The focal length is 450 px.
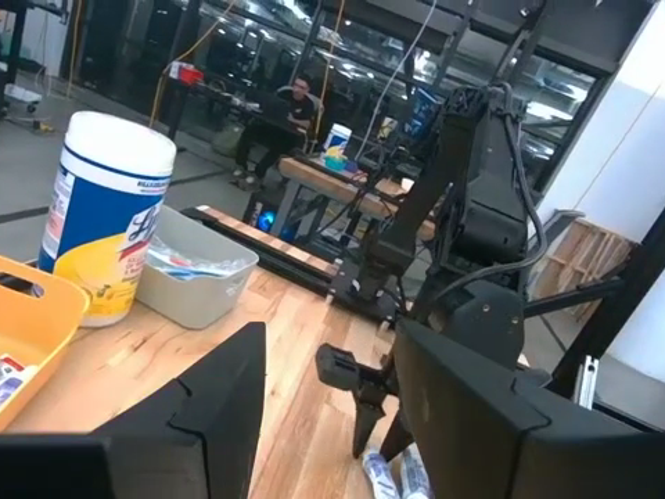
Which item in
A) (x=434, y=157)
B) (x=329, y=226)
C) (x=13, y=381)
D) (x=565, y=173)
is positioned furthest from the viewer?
(x=565, y=173)

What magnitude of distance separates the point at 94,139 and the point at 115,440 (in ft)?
1.43

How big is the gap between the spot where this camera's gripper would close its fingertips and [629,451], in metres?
0.07

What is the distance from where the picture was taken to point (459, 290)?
0.38 metres

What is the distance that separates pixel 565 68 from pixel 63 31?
4.84 meters

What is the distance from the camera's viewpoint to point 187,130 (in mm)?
4719

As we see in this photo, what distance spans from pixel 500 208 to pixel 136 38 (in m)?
5.10

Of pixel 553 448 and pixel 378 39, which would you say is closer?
pixel 553 448

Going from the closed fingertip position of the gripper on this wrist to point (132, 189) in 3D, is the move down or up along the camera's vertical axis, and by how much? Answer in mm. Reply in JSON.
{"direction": "up", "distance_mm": 79}

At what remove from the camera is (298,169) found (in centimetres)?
204.8

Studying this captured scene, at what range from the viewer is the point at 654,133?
3963 mm

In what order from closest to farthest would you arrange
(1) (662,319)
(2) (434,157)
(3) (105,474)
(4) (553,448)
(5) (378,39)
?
(3) (105,474)
(4) (553,448)
(2) (434,157)
(1) (662,319)
(5) (378,39)

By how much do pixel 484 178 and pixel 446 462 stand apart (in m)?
0.41

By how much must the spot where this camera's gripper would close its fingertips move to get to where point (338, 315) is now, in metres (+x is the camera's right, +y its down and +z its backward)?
(0.008, 0.090, -0.648)

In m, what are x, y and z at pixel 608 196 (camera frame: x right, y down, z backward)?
(2.428, -0.471, -4.149)

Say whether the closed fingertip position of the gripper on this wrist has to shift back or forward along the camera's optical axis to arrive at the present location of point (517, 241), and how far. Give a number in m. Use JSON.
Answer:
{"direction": "forward", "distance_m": 0.303}

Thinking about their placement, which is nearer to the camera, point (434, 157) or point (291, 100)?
point (434, 157)

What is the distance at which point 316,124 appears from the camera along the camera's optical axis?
4094 millimetres

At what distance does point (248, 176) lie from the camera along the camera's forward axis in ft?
14.62

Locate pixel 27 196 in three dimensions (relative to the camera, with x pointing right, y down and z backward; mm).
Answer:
(-1797, -315, -2482)

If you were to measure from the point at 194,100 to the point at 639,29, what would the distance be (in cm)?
411.8

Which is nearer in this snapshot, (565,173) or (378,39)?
(565,173)

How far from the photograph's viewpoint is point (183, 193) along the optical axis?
3.45 meters

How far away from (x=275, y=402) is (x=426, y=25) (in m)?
4.84

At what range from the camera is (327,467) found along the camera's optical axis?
432 mm

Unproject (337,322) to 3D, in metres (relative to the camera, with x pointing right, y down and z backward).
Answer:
(0.006, 0.119, -0.735)

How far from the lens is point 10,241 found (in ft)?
6.52
